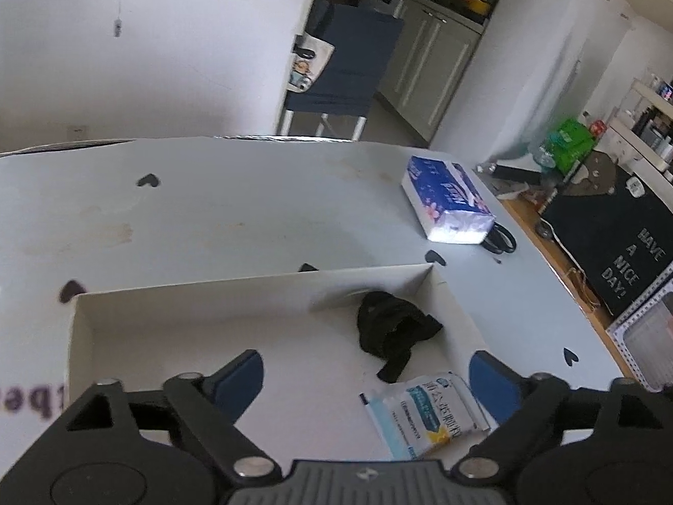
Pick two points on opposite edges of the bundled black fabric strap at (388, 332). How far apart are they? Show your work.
True size: about 6.1 cm
Edge pixels: (359, 307), (410, 351)
Apparent size = sqrt((410 - 359)^2 + (351 - 307)^2) = 67 px
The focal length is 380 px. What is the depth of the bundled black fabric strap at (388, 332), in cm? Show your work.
Distance from the camera = focal length * true size / apparent size = 380 * 6.1 / 67 = 34.6 cm
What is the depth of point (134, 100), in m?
1.015
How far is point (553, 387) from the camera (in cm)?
8.9
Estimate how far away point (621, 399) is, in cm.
7.6
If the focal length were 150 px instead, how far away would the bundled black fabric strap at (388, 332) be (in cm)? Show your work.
Distance from the camera = focal length * true size / apparent size = 150 * 6.1 / 67 = 13.7 cm
